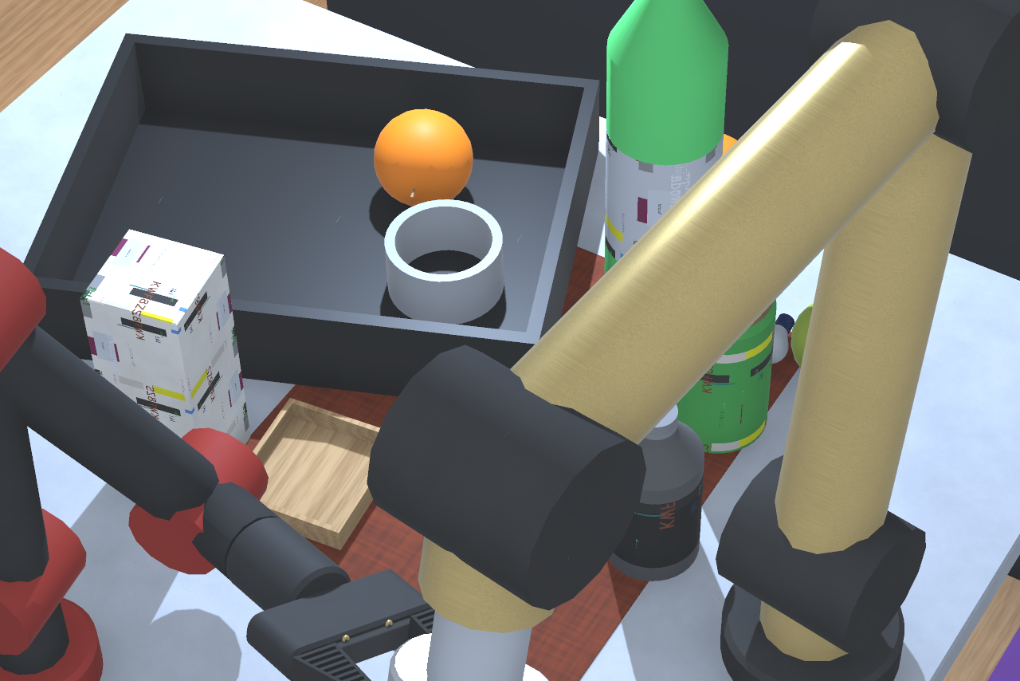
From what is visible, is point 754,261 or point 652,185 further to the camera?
point 652,185

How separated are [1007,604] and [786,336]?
2.448ft

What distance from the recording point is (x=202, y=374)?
1.709 metres

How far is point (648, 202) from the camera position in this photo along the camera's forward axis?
1.828 meters

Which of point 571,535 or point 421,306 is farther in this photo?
point 421,306

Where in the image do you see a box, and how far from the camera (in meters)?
[168, 334], 1.656 meters

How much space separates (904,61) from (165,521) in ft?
2.013

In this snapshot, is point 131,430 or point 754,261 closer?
point 754,261

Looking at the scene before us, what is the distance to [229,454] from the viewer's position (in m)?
1.657

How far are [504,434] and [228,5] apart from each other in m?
1.101

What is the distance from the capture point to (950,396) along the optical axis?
1.845m

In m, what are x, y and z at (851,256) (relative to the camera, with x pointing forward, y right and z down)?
(1.418, 0.198, -0.049)

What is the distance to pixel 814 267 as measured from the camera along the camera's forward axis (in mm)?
1943

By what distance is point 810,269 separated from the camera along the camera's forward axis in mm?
1942

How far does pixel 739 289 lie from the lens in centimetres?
124.3

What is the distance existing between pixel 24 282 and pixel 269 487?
1.342 ft

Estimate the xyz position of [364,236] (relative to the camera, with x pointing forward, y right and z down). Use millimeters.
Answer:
(1972, -117, -84)

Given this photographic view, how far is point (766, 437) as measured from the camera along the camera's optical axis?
1820mm
